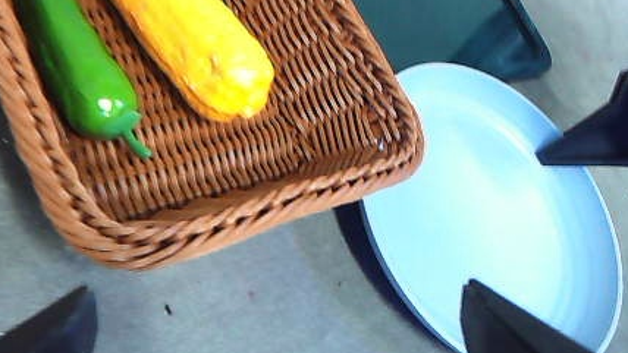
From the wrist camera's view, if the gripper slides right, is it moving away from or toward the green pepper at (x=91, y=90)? away from
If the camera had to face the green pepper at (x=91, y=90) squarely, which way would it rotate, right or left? left
